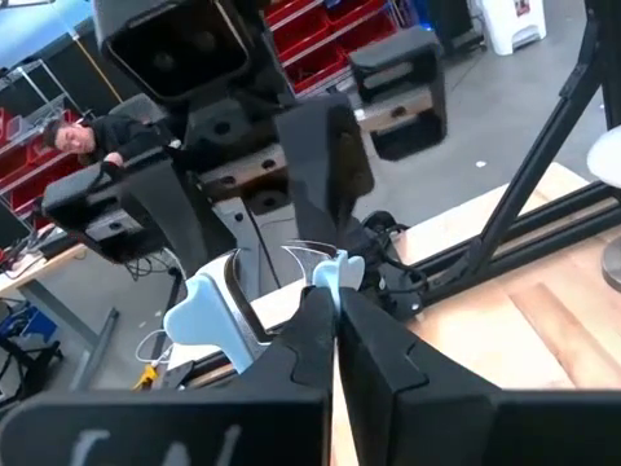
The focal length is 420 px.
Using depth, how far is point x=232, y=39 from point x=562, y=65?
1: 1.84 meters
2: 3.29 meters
2
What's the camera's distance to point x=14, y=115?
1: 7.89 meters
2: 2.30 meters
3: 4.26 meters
3
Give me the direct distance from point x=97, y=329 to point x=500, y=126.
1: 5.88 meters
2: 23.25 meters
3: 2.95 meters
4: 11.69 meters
3
